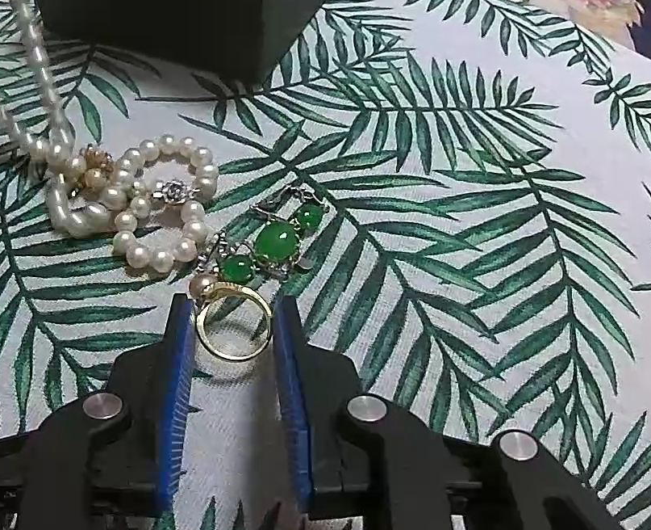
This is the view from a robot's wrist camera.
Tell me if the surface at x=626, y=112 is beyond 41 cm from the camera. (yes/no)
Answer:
No.
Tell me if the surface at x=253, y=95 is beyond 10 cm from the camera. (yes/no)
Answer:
Yes.
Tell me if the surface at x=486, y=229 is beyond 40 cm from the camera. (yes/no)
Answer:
No.
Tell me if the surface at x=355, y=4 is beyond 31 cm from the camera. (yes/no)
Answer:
No.
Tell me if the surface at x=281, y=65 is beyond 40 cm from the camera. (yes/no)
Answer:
No.
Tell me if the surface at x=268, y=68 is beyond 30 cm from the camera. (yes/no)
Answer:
No.
